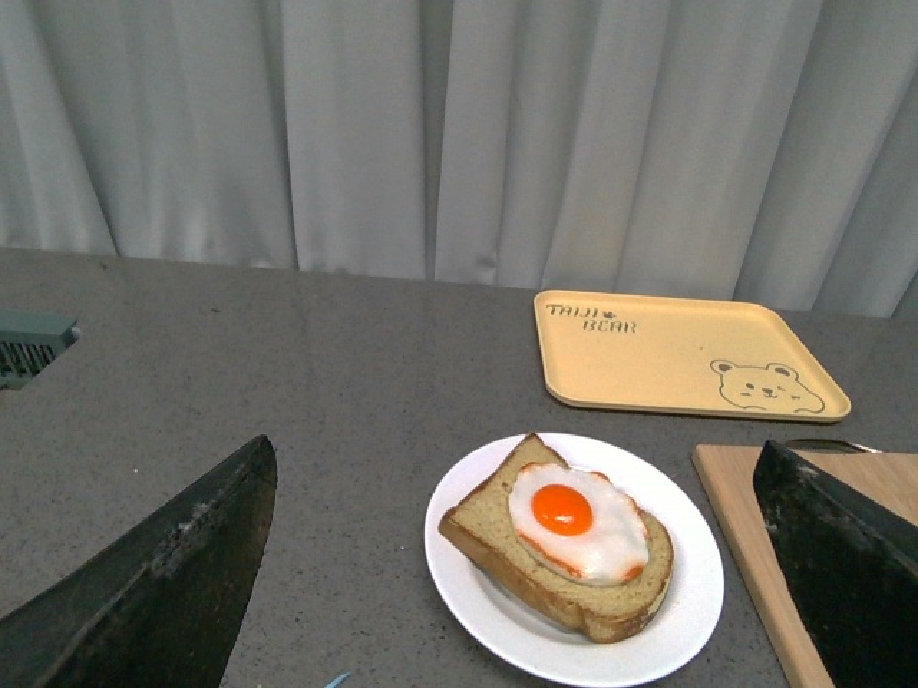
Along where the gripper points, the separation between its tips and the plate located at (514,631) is 129 mm.
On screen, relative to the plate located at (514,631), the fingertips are higher.
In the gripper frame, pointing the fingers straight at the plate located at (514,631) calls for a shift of 23 mm to the right and 242 mm down.
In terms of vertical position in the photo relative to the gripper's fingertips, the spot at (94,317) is further up.
